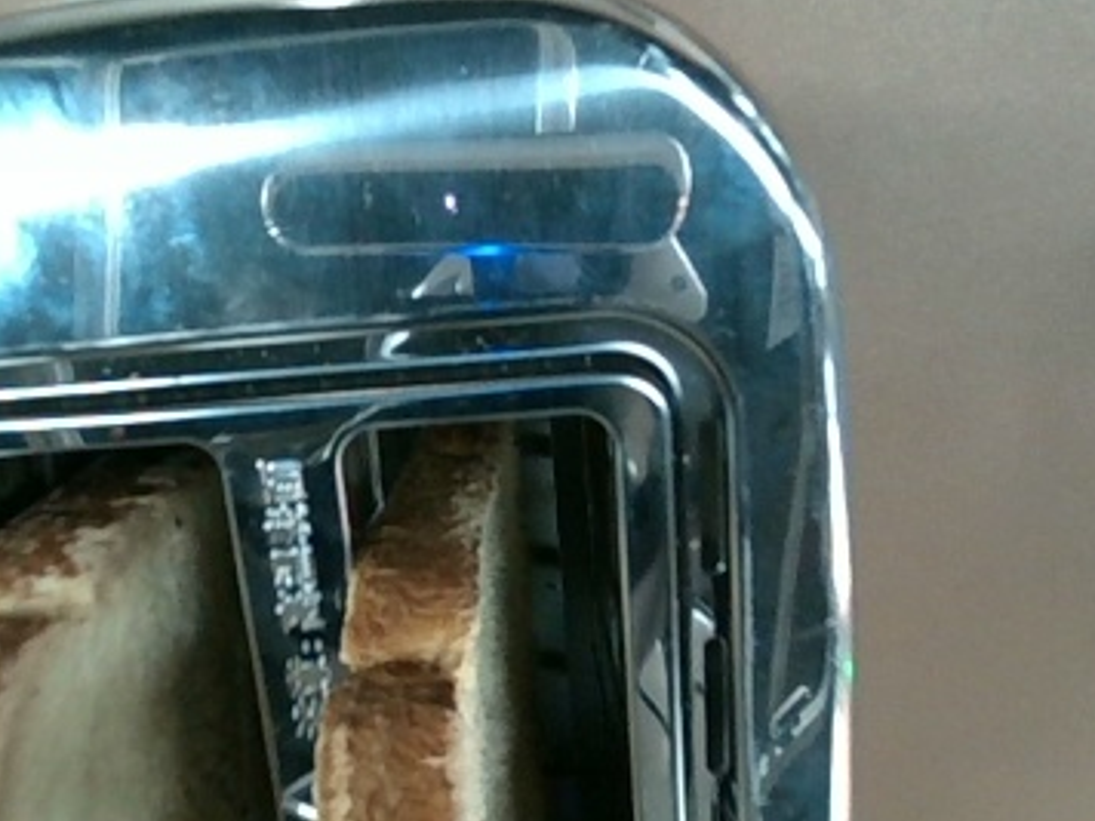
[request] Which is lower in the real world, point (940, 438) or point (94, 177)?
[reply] It's point (940, 438).
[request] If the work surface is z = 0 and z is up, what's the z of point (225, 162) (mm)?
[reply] It's 184mm up.
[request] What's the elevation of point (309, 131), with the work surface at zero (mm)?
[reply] It's 185mm up.
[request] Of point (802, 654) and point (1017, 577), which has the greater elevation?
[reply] Point (802, 654) is higher.
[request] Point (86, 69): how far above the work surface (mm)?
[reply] Its height is 182mm.
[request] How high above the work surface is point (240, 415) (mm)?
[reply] Its height is 183mm.
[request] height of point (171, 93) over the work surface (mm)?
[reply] Its height is 184mm.
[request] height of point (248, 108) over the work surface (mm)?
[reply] It's 184mm up.
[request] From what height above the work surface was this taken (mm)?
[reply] The camera is at 334mm.
